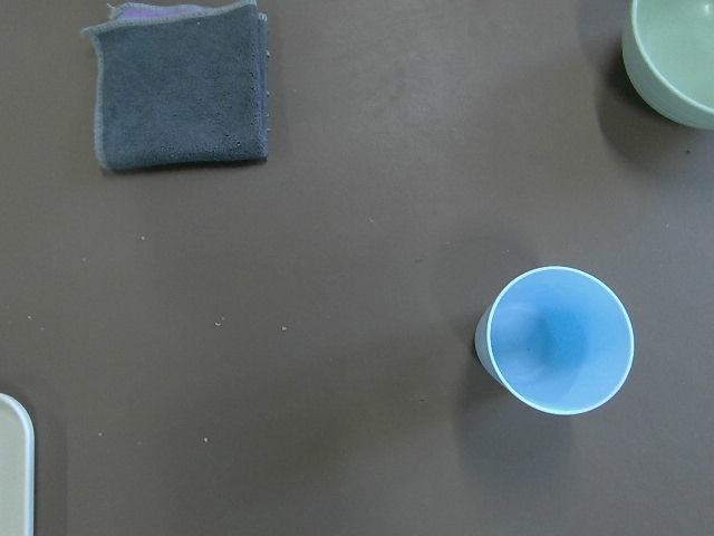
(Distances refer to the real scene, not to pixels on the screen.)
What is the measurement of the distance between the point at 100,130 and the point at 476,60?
283 mm

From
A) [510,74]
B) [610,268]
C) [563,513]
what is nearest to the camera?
[563,513]

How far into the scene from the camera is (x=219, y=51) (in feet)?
1.266

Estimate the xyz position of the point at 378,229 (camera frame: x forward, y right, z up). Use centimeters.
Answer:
(36.8, 1.5, 2.6)

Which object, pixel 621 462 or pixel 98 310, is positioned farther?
pixel 98 310

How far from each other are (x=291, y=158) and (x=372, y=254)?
9.3 cm

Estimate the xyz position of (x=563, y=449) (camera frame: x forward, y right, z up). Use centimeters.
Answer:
(33.8, 13.5, -12.0)

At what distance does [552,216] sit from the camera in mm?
367

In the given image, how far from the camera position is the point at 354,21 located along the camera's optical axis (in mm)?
399

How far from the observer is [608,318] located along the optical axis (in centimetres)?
28.4

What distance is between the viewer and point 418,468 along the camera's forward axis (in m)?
0.339

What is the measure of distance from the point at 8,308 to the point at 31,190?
3.47 inches

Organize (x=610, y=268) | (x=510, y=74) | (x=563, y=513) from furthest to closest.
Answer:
(x=510, y=74) → (x=610, y=268) → (x=563, y=513)

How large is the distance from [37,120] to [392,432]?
35.0 cm

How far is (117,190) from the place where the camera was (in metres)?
0.379

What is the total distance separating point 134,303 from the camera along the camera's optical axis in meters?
0.364

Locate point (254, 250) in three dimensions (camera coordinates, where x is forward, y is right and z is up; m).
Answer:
(0.368, -0.074, 0.011)

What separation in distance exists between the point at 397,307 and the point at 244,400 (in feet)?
0.399

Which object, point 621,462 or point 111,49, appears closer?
point 621,462

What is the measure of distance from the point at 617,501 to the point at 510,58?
31.8 centimetres

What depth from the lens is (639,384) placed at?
1.130ft

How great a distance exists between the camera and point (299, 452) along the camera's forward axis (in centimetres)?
34.2
